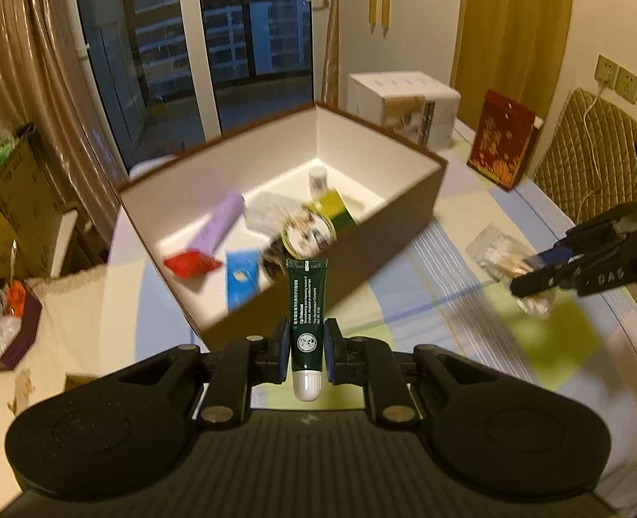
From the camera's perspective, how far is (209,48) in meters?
1.209

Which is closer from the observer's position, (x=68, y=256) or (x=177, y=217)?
(x=177, y=217)

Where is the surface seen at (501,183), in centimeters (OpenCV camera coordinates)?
(33.6, -13.6, 48.6)

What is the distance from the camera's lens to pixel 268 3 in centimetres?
114.7

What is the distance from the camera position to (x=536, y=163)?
84.1cm

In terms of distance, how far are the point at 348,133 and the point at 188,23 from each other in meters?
1.301

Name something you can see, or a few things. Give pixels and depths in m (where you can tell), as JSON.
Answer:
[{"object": "checked tablecloth", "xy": [461, 313], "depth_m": 0.335}, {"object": "white carton", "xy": [403, 105], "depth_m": 0.453}, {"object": "brown box", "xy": [357, 251], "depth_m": 0.296}, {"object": "round tin", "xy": [309, 234], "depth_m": 0.360}, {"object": "blue packet", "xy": [241, 280], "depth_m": 0.353}, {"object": "woven chair", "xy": [586, 159]}]

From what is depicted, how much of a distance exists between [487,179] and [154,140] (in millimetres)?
1785

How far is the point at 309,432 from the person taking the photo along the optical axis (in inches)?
2.23

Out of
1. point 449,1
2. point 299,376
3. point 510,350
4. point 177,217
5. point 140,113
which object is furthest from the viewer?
point 140,113

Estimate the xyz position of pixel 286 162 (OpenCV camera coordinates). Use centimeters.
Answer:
(-5.2, -15.6, 48.5)

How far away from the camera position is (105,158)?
1.197 m

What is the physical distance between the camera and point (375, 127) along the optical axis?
0.398 meters

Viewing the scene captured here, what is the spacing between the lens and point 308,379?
0.130 meters

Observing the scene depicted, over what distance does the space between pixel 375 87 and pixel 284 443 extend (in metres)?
0.535

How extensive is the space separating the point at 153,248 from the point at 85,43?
1.451 m

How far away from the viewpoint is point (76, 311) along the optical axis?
2.006 feet

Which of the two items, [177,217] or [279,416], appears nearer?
[279,416]
